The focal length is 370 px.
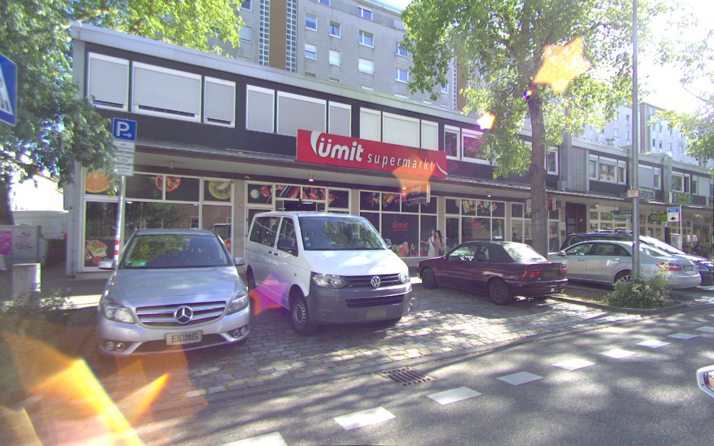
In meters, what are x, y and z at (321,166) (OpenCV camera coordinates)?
(-1.27, -1.87, 12.02)

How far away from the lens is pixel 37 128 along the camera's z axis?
5.64 metres

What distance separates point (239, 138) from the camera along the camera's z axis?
12.9m

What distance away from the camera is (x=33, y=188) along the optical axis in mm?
6462

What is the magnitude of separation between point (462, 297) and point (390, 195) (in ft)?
24.8

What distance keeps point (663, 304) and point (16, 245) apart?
20220 millimetres

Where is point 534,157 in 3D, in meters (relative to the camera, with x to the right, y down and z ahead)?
(5.17, -1.95, 10.86)

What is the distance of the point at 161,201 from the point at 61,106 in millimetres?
6611

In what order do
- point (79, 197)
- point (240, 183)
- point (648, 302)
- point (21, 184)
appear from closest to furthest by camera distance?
point (21, 184) < point (648, 302) < point (79, 197) < point (240, 183)

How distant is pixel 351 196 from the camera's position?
15040 millimetres

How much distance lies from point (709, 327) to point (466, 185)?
9.95m

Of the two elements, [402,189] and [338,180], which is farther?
[402,189]

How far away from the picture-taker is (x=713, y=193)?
32316mm

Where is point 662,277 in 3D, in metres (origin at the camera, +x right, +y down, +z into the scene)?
(7.95, 1.30, 9.63)

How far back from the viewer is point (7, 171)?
615cm

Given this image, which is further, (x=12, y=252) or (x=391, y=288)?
(x=12, y=252)

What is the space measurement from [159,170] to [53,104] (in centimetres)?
659

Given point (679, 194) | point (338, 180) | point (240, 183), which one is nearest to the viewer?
point (240, 183)

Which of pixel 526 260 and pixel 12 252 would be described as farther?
pixel 12 252

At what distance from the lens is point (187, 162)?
36.2 ft

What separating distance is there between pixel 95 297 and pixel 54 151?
3.33m

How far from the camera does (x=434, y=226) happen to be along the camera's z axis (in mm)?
17079

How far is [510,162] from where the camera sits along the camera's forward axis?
9730mm
